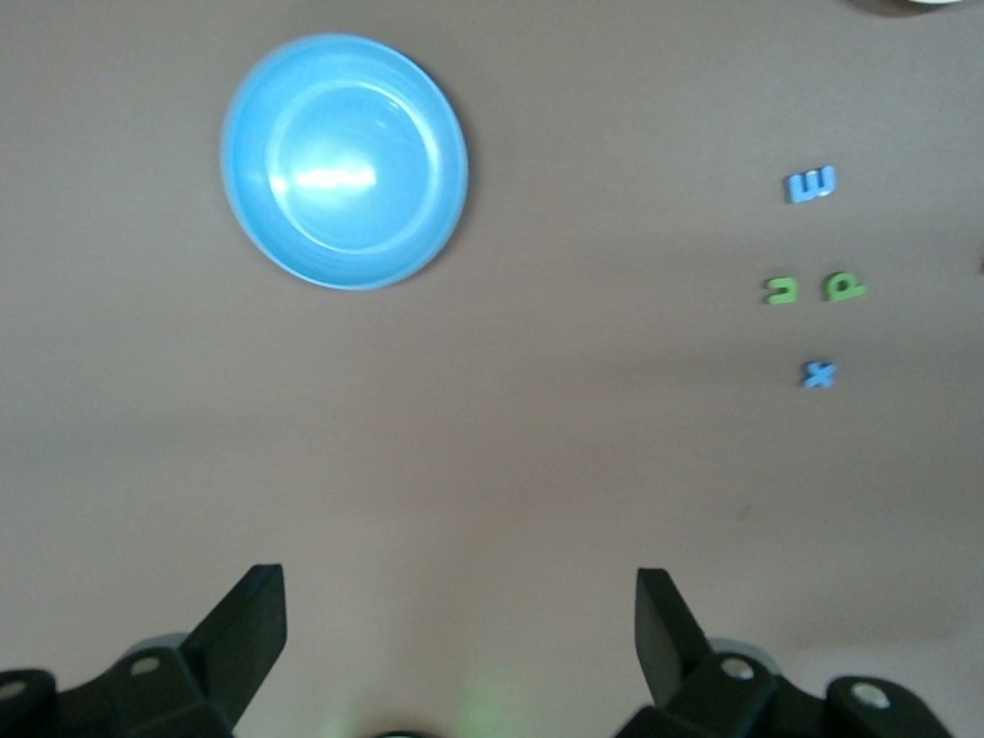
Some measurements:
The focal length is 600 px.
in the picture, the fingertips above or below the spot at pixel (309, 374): Below.
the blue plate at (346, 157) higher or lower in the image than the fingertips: Higher.
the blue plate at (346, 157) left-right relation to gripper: Left.
